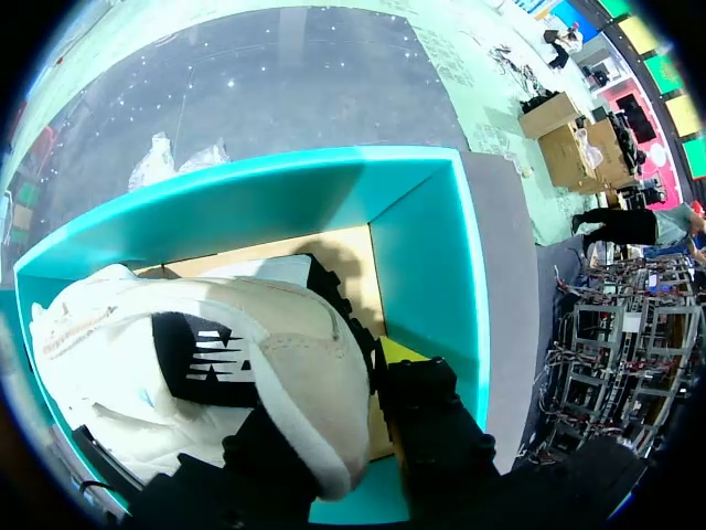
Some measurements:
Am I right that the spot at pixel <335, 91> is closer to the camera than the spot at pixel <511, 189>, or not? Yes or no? No.
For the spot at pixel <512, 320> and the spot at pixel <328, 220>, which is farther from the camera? spot at pixel <512, 320>
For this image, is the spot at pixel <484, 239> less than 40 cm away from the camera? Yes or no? Yes.
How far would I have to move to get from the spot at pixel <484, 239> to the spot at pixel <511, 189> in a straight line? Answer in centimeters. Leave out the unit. 11.0
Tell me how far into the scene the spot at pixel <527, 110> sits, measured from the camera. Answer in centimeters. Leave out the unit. 142.6
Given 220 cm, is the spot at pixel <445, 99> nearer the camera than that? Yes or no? Yes.
